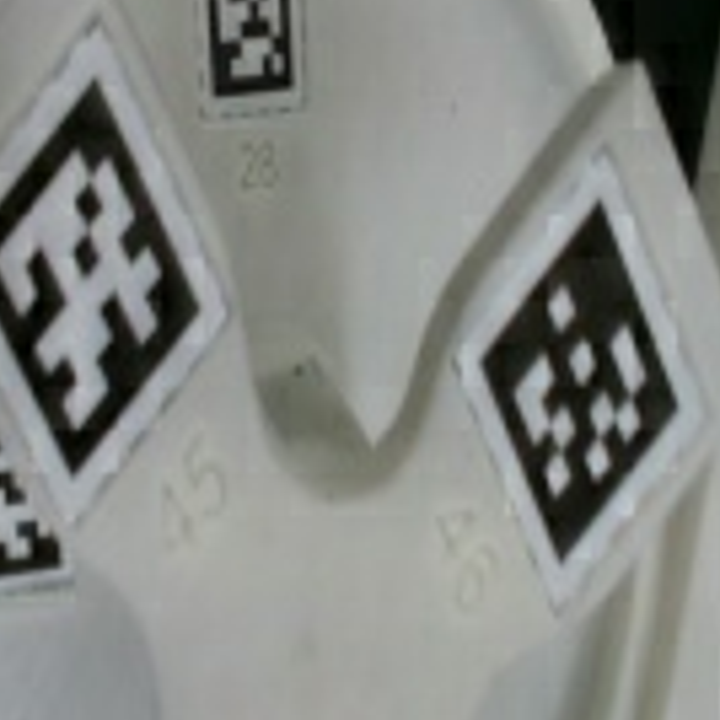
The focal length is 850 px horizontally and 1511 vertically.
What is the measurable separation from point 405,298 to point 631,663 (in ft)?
0.262

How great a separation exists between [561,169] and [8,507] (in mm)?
153

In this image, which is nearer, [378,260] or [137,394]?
[137,394]

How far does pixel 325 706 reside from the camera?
4.35 inches

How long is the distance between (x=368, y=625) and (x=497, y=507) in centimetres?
1.9

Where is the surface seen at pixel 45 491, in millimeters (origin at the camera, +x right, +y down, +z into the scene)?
(-38, 9, 103)

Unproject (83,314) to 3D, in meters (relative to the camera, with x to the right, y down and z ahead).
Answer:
(-0.033, -0.003, 0.102)

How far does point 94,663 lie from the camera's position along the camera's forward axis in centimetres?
21.4

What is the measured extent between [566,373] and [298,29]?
0.118m

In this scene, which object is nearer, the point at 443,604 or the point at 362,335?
the point at 443,604

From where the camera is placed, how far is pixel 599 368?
0.112m

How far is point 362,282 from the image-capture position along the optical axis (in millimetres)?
218

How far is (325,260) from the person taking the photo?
0.217m

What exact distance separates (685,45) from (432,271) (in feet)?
0.254

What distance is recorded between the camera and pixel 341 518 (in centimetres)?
10.9

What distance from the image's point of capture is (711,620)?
213 mm

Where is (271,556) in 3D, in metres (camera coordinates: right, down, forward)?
(-0.011, 0.014, 0.108)

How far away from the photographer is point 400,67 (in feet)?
0.708

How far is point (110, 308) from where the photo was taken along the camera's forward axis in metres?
0.102

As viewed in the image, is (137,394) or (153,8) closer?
(137,394)

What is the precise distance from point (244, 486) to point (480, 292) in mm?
33
